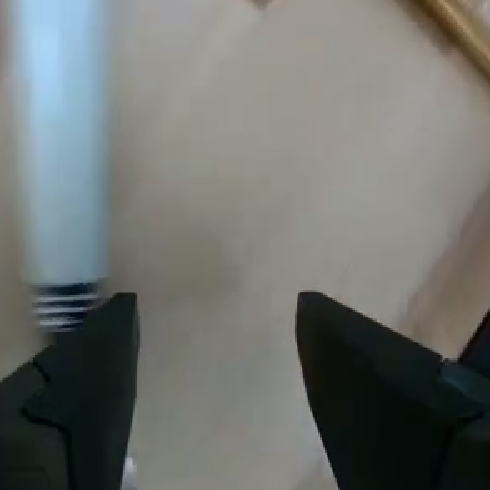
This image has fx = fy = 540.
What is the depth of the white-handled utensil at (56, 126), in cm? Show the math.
Real size ≈ 1.6 cm
Edges: (17, 126), (105, 126)
Size in the image = 105 − 17 = 88 px
Distance from the camera = focal length × real size / size in the image = 540 × 1.6 / 88 = 9.8 cm
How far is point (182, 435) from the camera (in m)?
0.12
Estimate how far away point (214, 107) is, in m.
0.11
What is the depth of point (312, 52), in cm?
11.9
